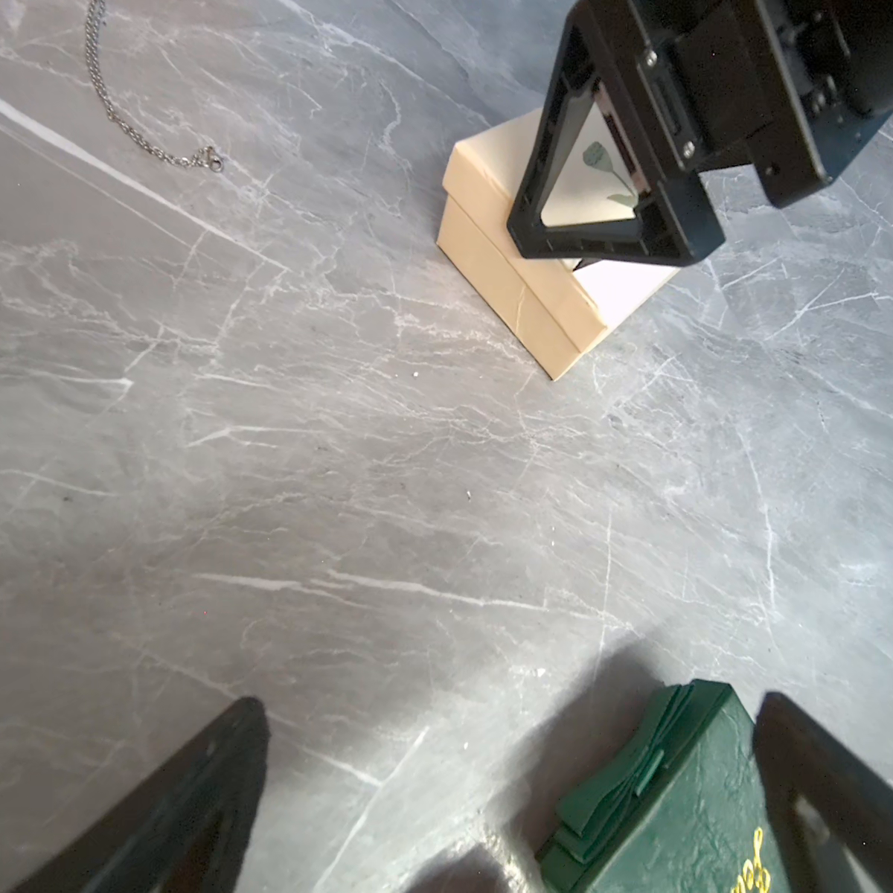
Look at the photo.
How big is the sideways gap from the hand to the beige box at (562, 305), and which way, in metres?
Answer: It comes to 0.019 m right.
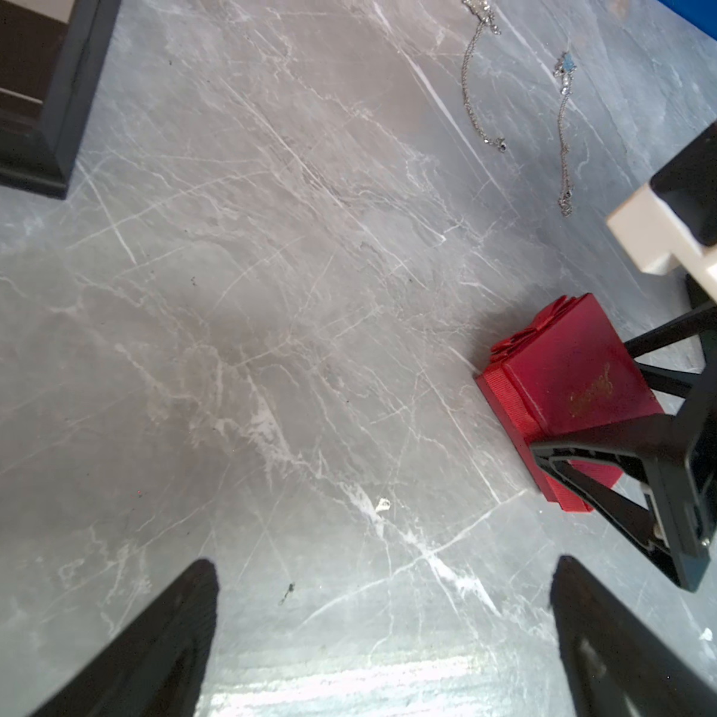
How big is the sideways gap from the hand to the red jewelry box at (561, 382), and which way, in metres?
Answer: It comes to 0.093 m right.
